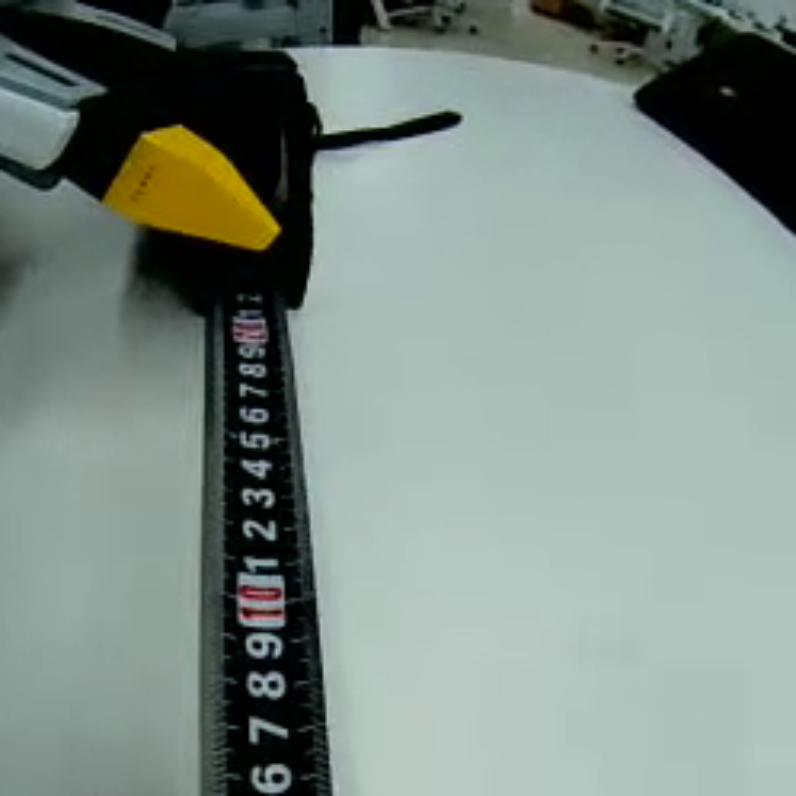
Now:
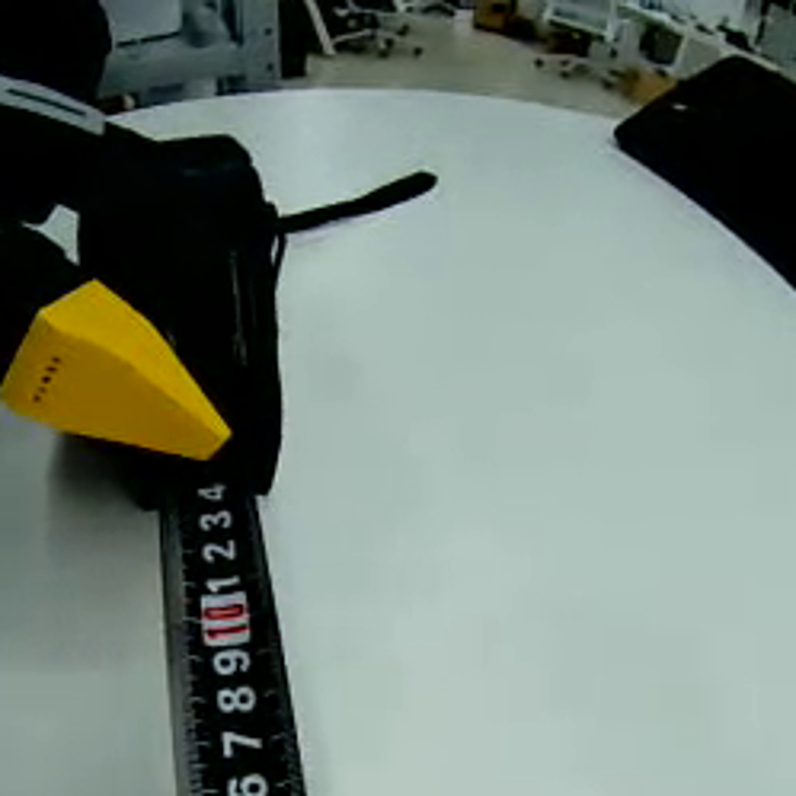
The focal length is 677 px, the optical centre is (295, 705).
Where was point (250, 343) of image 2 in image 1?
[292, 192]
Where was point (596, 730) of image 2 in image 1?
[560, 500]
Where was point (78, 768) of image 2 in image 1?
[116, 501]
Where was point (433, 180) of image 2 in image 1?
[458, 118]
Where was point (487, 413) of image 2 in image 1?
[483, 281]
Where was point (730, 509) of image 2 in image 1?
[695, 368]
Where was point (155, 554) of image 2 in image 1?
[197, 359]
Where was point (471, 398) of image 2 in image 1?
[471, 270]
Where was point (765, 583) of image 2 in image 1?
[725, 424]
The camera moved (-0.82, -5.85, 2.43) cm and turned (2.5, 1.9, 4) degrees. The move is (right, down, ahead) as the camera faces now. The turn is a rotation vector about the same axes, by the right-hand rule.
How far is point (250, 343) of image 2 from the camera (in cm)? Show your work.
In image 1: (292, 192)
Lens distortion: too large to triangulate
Estimated depth ~ 14.7 cm
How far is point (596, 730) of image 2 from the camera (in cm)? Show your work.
In image 1: (560, 500)
Lens distortion: too large to triangulate
Estimated depth ~ 14.7 cm
